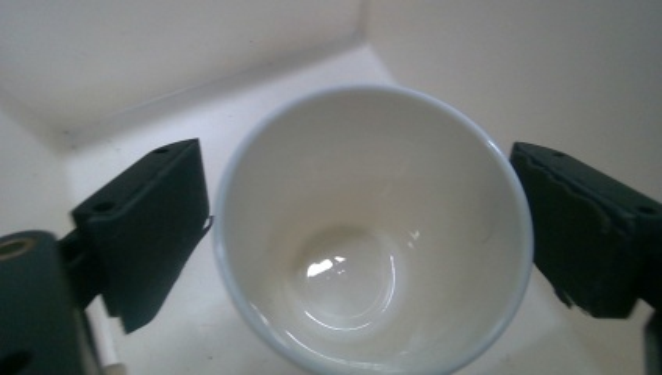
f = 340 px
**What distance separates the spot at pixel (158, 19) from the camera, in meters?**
Roughly 0.176 m.

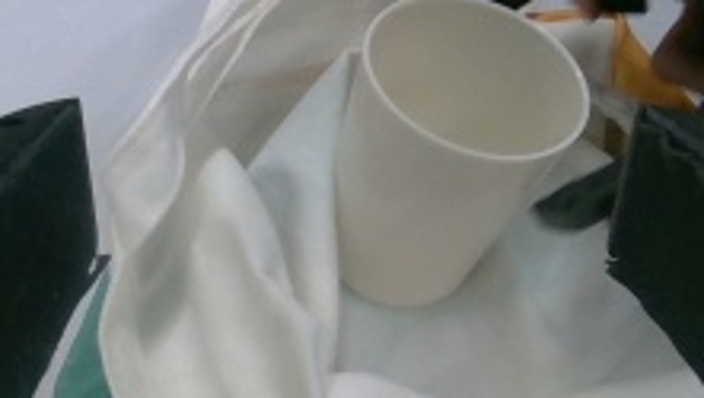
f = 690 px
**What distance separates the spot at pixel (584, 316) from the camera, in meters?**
Roughly 0.278 m.

